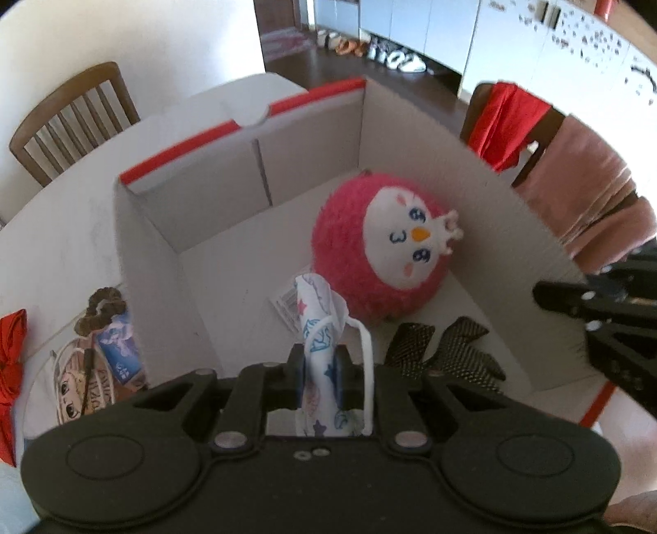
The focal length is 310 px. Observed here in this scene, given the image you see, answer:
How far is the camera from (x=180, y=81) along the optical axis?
0.777 meters

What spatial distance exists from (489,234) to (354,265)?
8.3 centimetres

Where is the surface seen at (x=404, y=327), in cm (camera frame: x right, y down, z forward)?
(5.0, 3.0, 18.5)

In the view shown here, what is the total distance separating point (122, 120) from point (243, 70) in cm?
46.6

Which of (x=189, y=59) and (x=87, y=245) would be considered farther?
(x=189, y=59)

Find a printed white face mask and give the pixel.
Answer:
(318, 329)

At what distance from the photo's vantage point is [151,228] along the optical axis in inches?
7.24

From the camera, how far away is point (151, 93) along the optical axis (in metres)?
0.740

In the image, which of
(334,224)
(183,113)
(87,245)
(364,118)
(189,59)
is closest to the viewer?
(334,224)

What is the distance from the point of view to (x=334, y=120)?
20.3cm

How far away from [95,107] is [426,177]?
939 mm

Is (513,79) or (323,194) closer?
(323,194)

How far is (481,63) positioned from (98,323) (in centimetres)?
176.4

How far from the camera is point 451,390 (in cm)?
8.2

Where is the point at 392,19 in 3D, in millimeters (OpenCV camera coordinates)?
(422, -1592, 1349)

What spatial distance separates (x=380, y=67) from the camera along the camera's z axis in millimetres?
1596

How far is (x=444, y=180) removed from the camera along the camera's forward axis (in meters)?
0.175

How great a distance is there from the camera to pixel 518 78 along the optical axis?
3.299ft
